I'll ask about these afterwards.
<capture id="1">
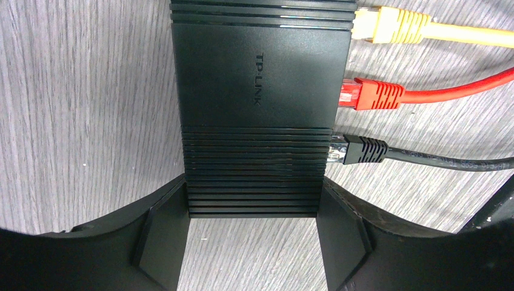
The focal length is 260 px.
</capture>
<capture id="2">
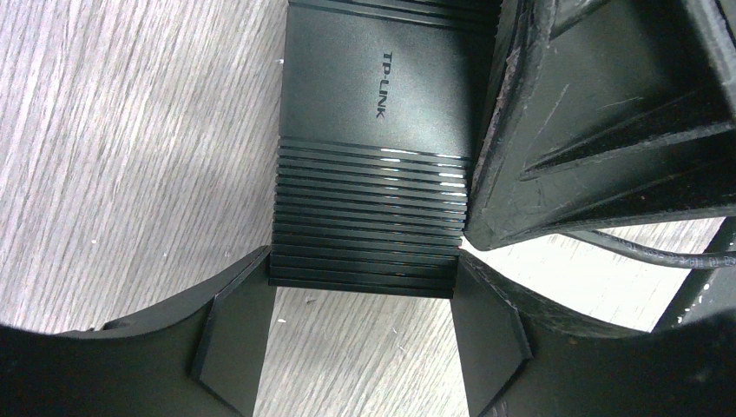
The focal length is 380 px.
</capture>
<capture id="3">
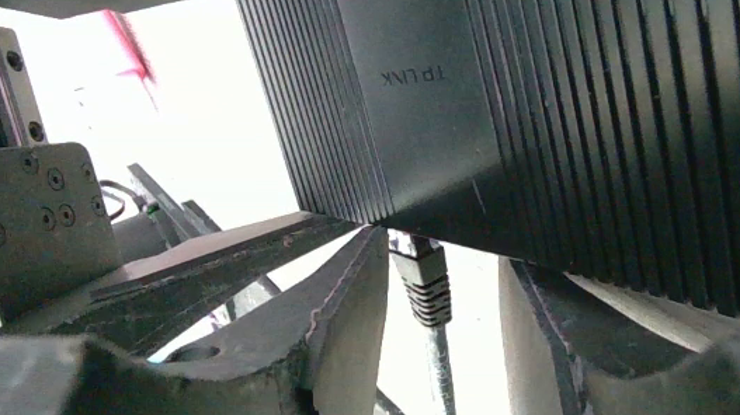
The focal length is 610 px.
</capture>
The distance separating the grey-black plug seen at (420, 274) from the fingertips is one centimetre.
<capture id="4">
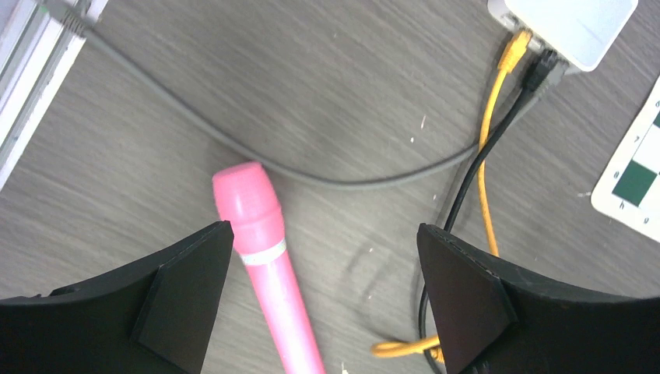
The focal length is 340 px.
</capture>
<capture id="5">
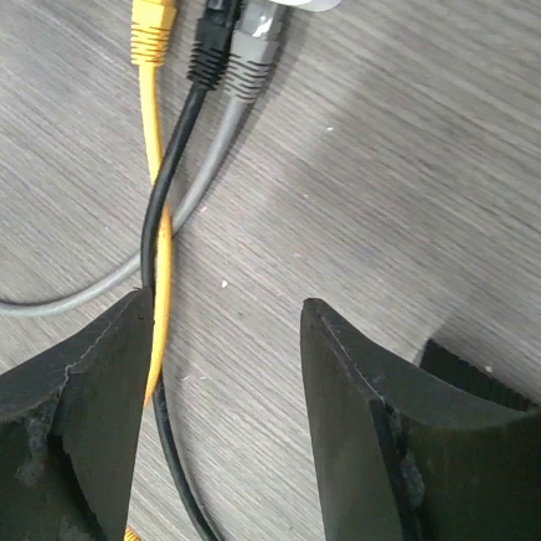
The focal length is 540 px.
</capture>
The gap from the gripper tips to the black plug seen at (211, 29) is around ten centimetres.
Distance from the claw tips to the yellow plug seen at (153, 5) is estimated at eleven centimetres.
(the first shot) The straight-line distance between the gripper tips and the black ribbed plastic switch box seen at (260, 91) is six centimetres.
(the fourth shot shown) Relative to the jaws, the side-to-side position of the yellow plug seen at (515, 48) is fifteen centimetres to the right.
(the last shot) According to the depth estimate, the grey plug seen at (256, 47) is nineteen centimetres from the camera.
